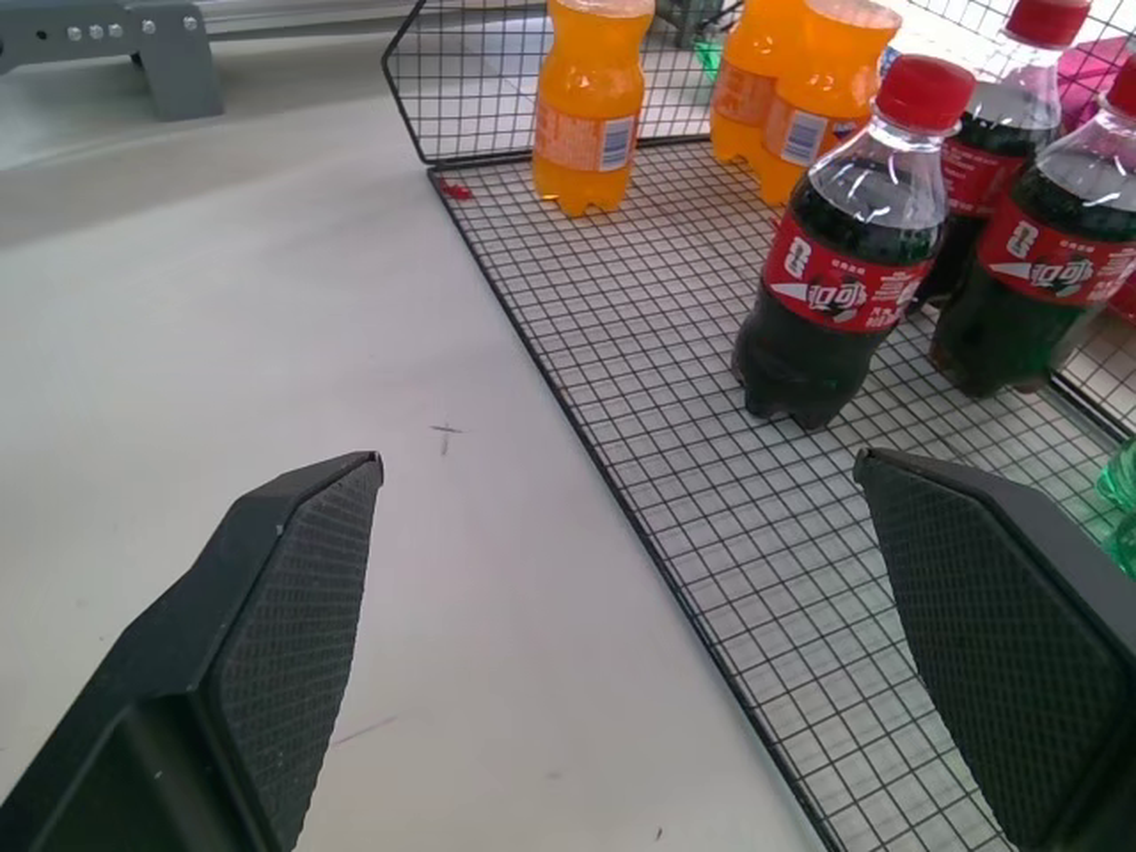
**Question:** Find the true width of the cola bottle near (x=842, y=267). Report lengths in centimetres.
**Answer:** I'd say 6.1 centimetres.

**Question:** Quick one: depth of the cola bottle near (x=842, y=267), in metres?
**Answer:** It's about 0.276 metres away.

